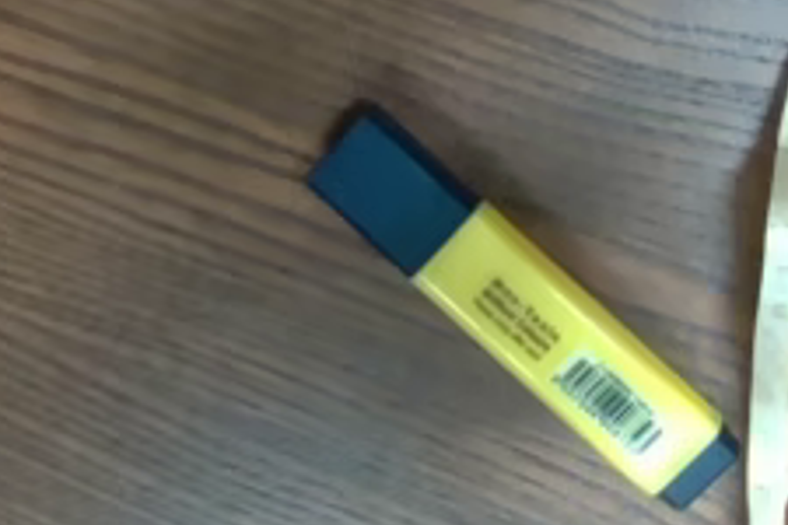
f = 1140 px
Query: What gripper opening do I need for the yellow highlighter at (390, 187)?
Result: 2.5 centimetres
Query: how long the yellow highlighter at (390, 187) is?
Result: 11.5 centimetres
